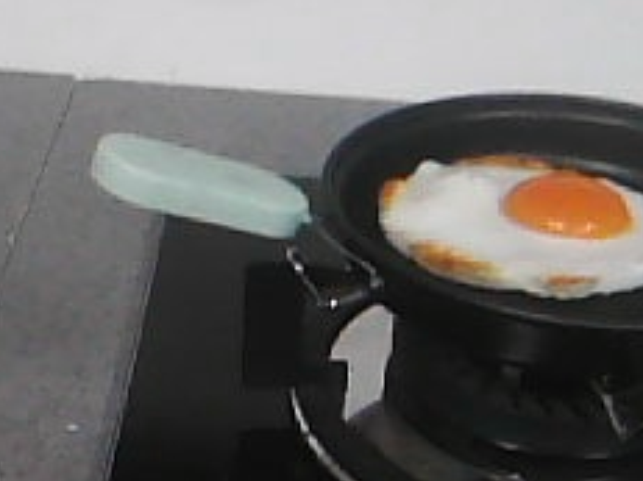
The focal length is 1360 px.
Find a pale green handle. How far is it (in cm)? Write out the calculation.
Location: (162, 176)
Edges: (92, 159), (308, 213)
Apparent size = sqrt((308 - 92)^2 + (213 - 159)^2) = 223 px
Physical size ≈ 6.4 cm
Depth = focal length * physical size / apparent size = 1360 * 6.4 / 223 = 39.0 cm
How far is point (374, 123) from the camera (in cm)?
47.8
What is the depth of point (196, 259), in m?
0.555
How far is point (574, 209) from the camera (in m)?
0.452
